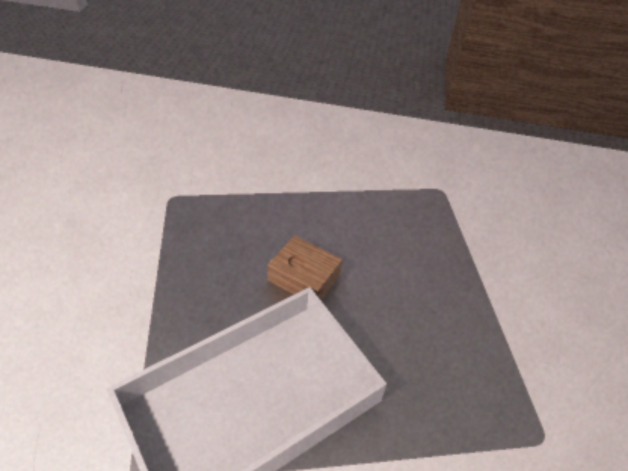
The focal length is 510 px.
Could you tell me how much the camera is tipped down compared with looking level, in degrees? 47
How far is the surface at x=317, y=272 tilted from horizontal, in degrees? 1
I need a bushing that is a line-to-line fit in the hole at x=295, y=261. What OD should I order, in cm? 1.7
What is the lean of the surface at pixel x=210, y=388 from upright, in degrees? 90
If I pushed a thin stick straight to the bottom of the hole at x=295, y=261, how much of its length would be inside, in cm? 0.5
